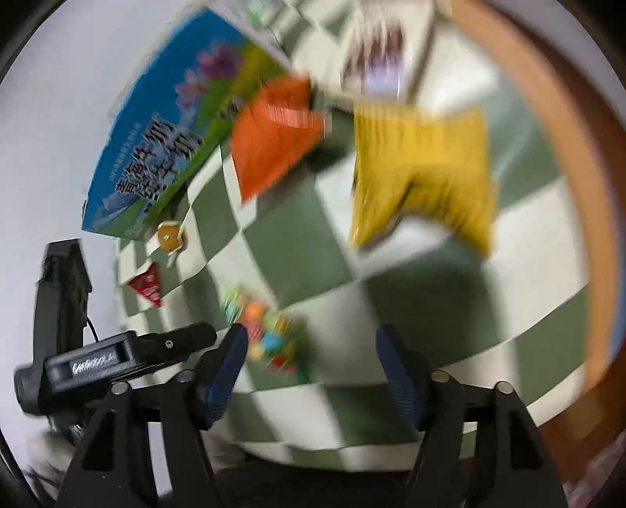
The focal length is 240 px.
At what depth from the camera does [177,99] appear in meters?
0.206

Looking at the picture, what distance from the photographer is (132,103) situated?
0.565 ft

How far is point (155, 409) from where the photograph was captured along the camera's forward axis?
60mm

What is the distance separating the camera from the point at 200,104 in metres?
0.227

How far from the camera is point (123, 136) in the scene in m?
0.205

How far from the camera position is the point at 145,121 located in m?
0.207
